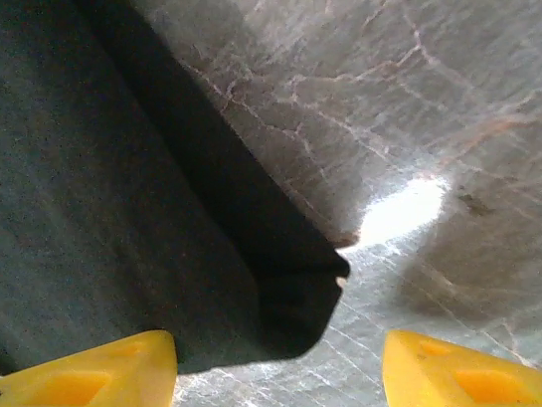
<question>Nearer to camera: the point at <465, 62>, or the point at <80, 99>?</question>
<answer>point at <465, 62></answer>
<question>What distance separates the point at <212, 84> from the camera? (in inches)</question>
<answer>3.1</answer>
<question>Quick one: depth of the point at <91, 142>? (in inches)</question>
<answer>3.6</answer>
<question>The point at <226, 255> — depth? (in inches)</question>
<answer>4.0</answer>
